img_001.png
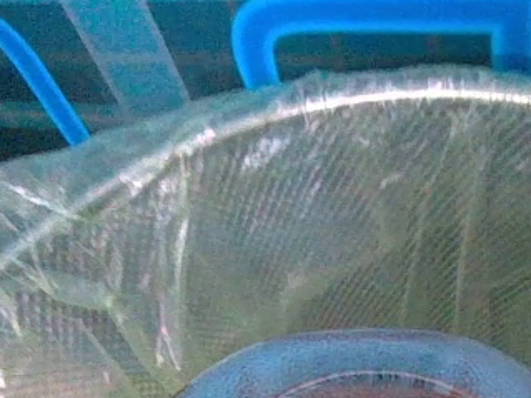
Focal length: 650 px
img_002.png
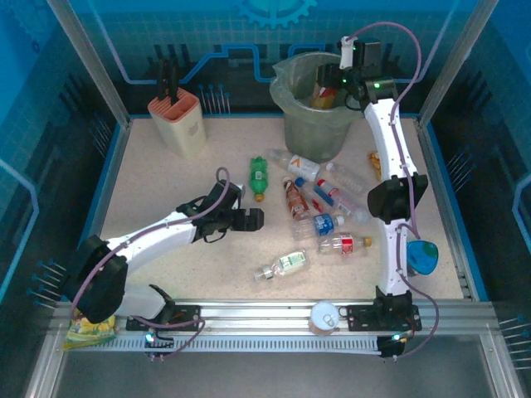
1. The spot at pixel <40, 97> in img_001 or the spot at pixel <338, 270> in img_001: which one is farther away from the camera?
the spot at pixel <40, 97> in img_001
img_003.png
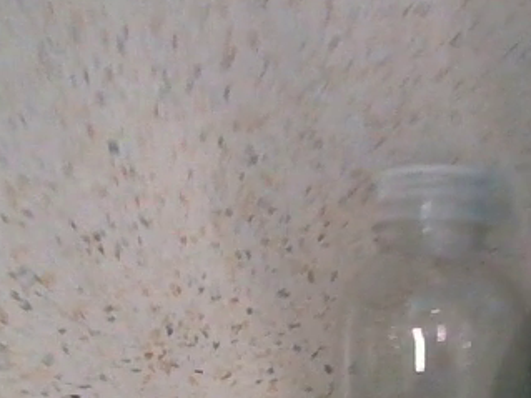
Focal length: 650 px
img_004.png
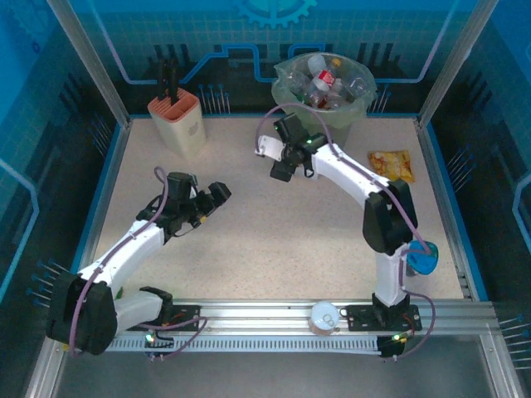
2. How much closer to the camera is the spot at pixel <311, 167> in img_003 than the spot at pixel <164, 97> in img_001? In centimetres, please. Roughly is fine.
7 cm
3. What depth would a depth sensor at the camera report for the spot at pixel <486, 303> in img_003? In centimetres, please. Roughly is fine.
22 cm
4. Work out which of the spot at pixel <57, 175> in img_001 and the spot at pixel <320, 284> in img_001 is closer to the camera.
the spot at pixel <57, 175> in img_001
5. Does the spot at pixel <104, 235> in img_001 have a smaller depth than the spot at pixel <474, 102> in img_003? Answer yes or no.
yes
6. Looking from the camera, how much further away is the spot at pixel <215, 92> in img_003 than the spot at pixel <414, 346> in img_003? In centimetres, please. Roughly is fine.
3 cm
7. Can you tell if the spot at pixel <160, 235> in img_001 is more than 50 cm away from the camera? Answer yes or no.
no
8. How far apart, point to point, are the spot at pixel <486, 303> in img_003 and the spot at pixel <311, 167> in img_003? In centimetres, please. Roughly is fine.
8 cm
